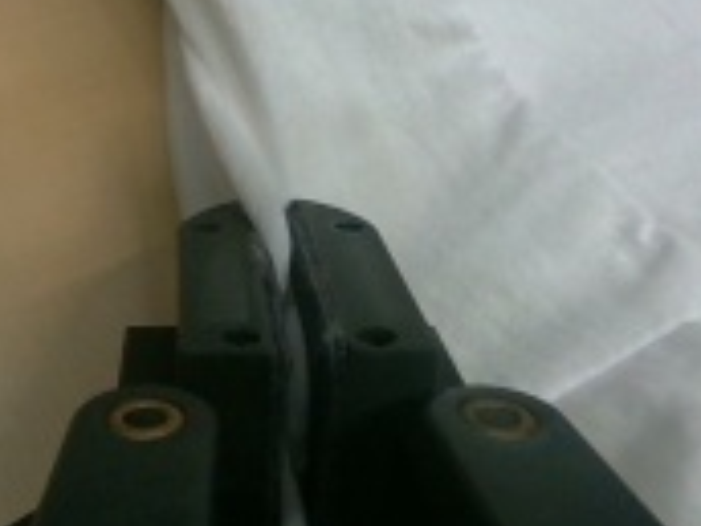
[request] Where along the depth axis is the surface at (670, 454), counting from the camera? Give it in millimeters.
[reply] About 111 mm
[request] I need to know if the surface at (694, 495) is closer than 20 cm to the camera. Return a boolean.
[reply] True
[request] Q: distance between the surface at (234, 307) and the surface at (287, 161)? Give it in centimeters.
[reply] About 3.9 cm
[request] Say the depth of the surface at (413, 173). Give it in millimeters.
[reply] About 128 mm
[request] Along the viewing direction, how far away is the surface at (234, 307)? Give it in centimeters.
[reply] About 8.2 cm
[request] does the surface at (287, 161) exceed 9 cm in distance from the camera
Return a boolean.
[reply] True
